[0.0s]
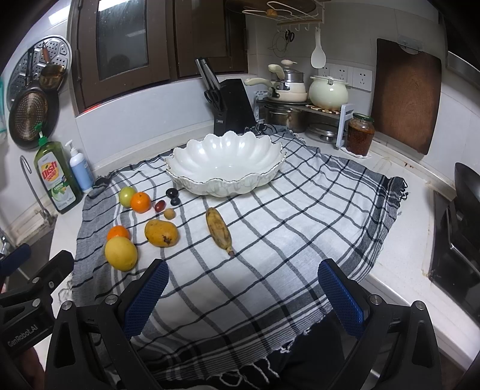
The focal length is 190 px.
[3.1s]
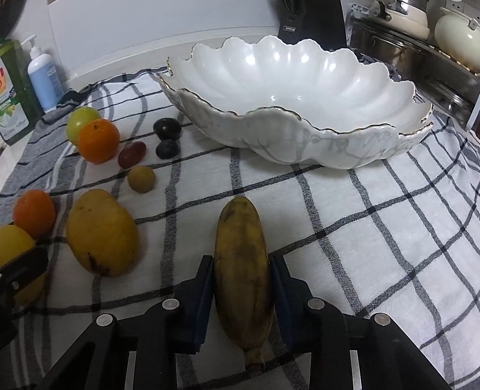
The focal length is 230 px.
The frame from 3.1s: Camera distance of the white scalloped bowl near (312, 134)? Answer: Approx. 11.7cm
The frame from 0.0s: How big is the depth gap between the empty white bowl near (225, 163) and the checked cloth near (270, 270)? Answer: Approx. 23.5cm
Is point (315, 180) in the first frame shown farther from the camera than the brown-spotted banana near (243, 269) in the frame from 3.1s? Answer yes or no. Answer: Yes
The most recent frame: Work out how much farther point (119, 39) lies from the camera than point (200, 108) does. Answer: Approx. 21.2cm
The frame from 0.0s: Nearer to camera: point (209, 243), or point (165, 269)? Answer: Point (165, 269)
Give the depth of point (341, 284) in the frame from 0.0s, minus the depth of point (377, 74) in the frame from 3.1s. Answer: -15.9cm
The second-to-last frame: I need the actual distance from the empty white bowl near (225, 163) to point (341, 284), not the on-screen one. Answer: Approx. 46.7cm
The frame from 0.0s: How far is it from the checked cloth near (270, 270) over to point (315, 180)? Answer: Approx. 26.9cm
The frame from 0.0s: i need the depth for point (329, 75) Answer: Approx. 58.4cm
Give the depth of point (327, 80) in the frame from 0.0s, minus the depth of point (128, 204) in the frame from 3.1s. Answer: 33.0cm
